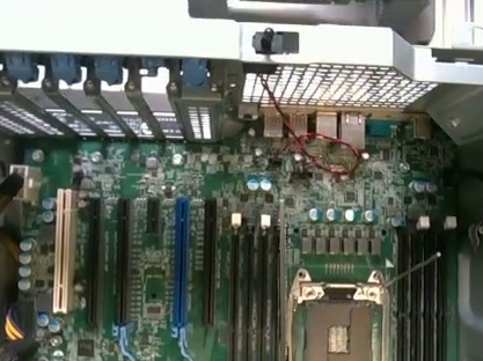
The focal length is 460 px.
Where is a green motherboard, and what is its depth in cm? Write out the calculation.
Location: (228, 262)
Edges: (20, 308), (452, 280)
Apparent size = sqrt((452 - 20)^2 + (308 - 280)^2) = 433 px
Actual size: about 31.3 cm
Distance = focal length * actual size / apparent size = 460 * 31.3 / 433 = 33.3 cm
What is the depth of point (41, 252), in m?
0.326
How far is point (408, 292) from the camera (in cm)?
34.2
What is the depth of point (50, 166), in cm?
33.0
